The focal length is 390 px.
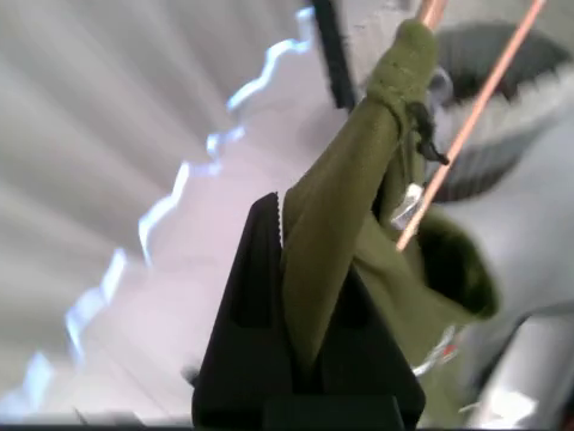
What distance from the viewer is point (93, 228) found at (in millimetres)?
1181

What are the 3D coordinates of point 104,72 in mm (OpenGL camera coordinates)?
(-479, 377, -976)

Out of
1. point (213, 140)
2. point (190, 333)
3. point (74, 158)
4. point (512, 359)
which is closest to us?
point (512, 359)

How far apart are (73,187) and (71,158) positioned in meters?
0.091

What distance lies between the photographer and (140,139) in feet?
3.922

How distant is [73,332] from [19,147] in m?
0.706

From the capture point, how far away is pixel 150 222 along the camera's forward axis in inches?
54.83

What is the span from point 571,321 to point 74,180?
1.197m

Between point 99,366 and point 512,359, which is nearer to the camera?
point 512,359

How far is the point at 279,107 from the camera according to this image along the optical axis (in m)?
1.458

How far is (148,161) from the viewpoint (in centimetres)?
125.6

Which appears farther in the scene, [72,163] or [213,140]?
[213,140]

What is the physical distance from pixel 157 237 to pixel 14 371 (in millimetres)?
632

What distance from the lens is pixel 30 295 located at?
1.118m

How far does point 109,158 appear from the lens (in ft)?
3.662

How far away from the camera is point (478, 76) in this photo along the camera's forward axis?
1072 mm

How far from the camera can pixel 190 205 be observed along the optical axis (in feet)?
4.558

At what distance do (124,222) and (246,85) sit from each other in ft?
2.270

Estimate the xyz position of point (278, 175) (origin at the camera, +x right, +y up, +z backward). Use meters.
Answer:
(-0.032, 0.136, -1.332)

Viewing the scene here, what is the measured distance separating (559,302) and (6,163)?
136.4 cm

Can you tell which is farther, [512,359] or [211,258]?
[211,258]

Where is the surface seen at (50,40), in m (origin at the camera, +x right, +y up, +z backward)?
(-0.545, 0.407, -0.842)

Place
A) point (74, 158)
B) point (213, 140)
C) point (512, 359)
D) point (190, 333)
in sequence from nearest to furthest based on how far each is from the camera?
1. point (512, 359)
2. point (74, 158)
3. point (190, 333)
4. point (213, 140)
